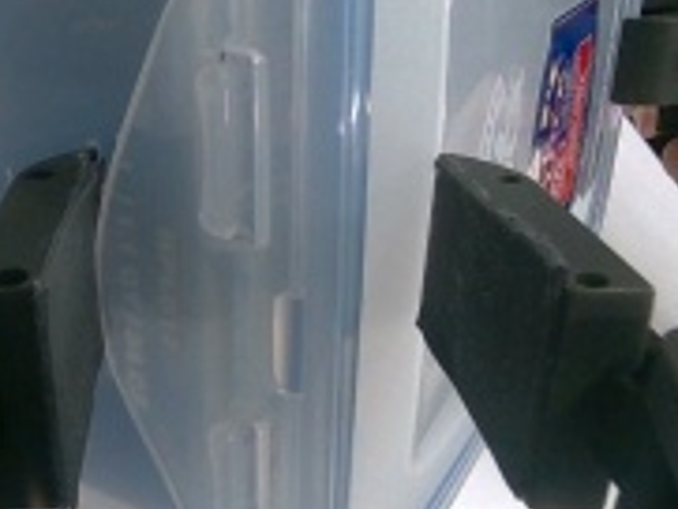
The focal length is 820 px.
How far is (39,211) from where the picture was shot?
0.091 meters

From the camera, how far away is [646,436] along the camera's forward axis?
78mm

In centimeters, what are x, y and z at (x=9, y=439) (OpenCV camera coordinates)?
(-3.3, 1.9, 7.8)

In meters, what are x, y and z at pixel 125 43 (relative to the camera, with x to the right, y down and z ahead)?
(-0.028, -0.028, 0.105)

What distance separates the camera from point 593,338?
8.2 cm

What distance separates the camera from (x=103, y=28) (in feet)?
0.346

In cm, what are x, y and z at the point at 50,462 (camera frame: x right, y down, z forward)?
(-2.9, 2.1, 7.9)

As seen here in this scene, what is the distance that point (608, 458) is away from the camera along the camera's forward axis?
0.274ft

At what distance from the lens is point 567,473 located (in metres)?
0.087

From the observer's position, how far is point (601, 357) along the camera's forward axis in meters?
0.082

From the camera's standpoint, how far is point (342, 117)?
3.63 inches

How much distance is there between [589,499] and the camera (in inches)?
3.45
